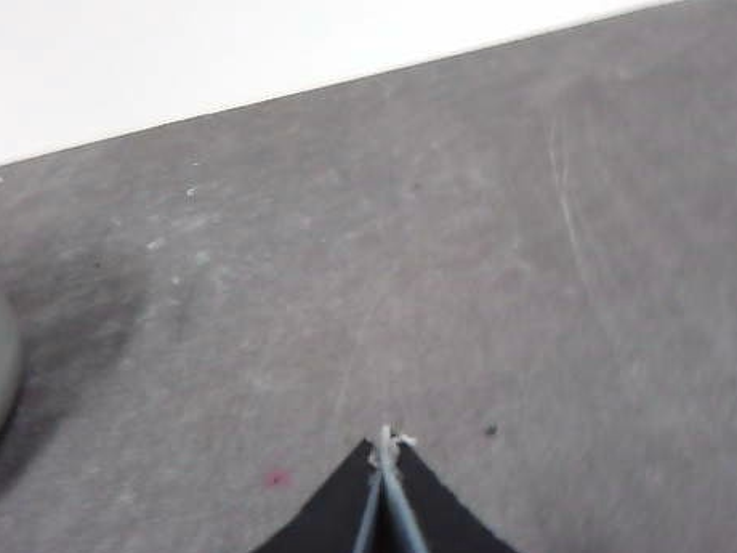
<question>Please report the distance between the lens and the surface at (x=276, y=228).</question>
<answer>19.4 in</answer>
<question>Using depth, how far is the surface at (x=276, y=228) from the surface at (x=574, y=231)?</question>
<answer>7.8 in</answer>
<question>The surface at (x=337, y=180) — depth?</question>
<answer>21.2 in</answer>
